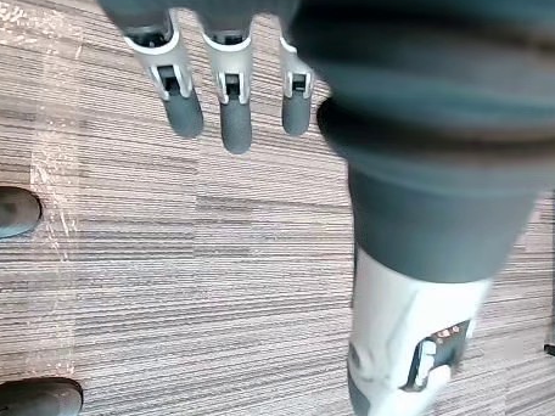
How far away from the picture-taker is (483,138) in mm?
56

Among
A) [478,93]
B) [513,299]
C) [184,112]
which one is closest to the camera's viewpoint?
[478,93]

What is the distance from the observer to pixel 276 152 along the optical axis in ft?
2.15

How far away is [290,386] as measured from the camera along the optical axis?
2.214 ft

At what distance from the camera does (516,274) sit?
3.221ft

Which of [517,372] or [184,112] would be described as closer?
[184,112]

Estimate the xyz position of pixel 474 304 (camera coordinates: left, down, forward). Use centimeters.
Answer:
(-4.4, 2.2, 7.9)

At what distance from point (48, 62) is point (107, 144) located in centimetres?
12.5

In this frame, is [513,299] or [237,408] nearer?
[237,408]

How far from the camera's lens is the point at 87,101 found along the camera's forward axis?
53.4 cm

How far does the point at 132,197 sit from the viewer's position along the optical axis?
559 millimetres

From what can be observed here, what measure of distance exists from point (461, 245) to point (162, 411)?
2.090 feet

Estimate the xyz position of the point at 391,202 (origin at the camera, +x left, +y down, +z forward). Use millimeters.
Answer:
(-21, -1, 68)

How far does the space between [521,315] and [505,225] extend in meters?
1.17

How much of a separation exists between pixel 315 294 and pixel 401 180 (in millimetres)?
658

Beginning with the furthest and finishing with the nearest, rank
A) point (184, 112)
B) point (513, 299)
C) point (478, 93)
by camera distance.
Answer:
point (513, 299) > point (184, 112) > point (478, 93)

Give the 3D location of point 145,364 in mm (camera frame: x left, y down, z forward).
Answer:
(201, 239, 569)

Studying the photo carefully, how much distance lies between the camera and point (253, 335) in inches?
25.34

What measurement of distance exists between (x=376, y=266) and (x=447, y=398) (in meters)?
0.99

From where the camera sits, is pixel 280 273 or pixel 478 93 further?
pixel 280 273

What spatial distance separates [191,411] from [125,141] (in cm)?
43.8

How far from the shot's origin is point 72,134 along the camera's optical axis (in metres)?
0.53

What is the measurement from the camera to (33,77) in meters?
0.51
